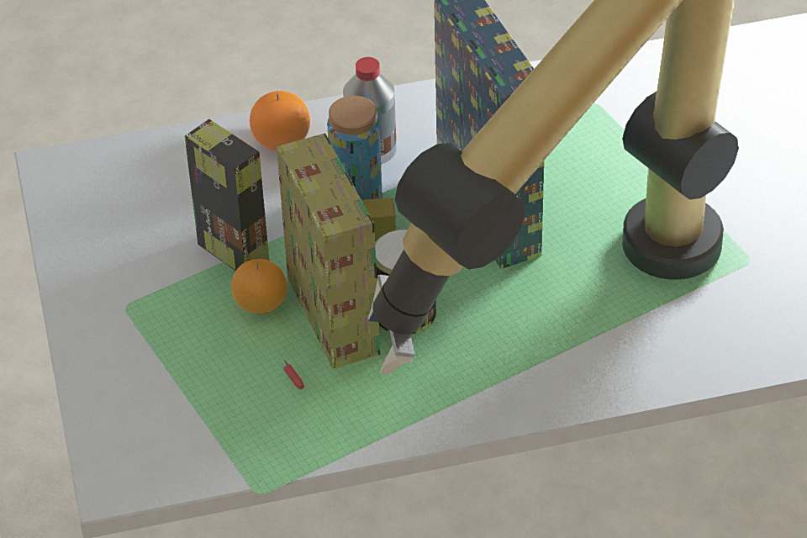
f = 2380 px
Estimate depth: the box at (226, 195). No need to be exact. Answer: The box at (226, 195) sits about 9ft away.
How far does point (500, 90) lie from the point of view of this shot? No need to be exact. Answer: I'd say 9ft.
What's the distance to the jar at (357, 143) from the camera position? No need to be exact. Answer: Somewhere near 9ft.
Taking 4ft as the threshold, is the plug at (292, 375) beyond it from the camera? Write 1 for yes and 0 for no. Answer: 1
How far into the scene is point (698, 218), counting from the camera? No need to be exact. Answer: Around 9ft.
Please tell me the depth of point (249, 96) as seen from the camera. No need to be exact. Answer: It's about 14ft away.
